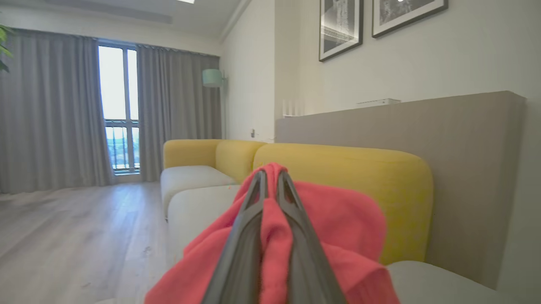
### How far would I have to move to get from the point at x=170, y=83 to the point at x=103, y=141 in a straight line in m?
Close to 1.27 metres.

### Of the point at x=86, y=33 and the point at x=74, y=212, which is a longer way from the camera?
Farther: the point at x=86, y=33

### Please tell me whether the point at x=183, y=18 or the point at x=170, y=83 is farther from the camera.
The point at x=170, y=83 lies farther out.

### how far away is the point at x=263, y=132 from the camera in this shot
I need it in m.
It's roughly 2.13 metres from the lens.

